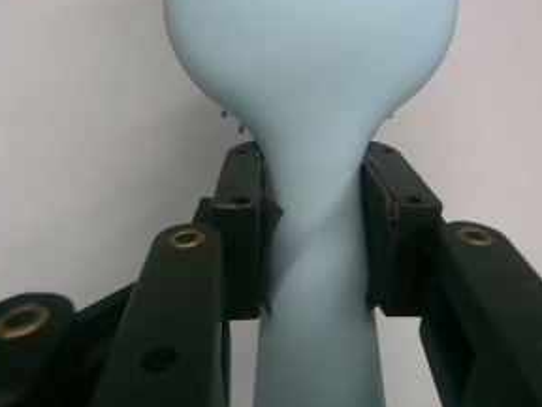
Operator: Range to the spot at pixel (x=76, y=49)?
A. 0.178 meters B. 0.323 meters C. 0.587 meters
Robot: A. 0.178 meters
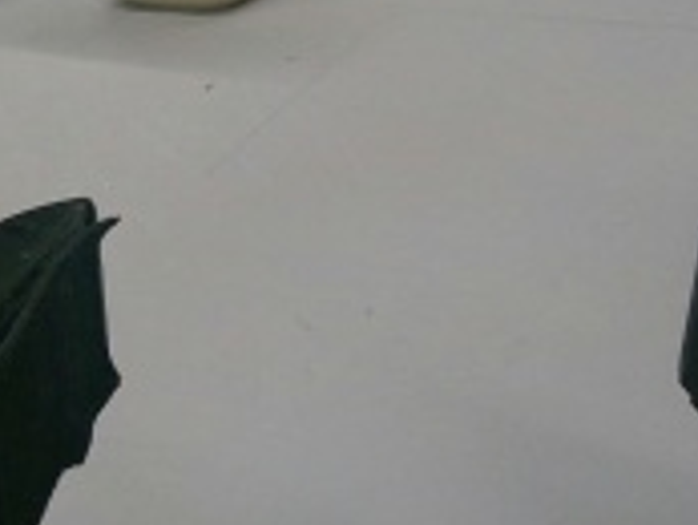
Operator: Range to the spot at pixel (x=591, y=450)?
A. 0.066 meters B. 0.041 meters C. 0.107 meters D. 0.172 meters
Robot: D. 0.172 meters
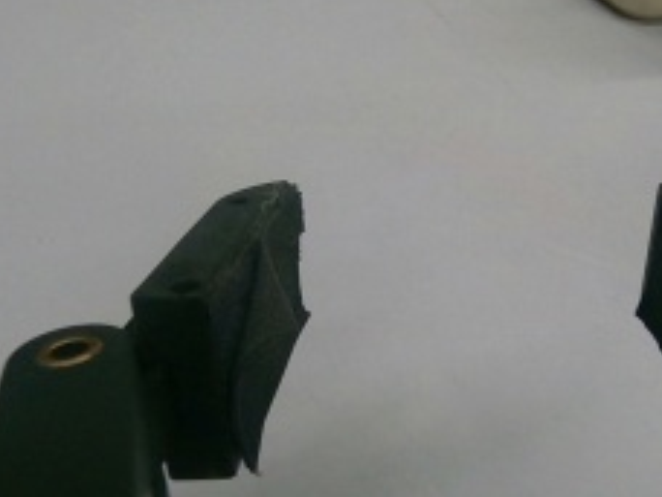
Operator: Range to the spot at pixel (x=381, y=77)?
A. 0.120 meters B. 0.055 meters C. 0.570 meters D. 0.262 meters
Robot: D. 0.262 meters
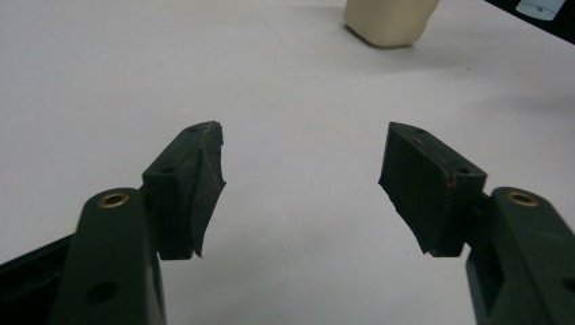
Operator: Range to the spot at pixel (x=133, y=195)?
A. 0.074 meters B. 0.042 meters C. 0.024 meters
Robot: A. 0.074 meters
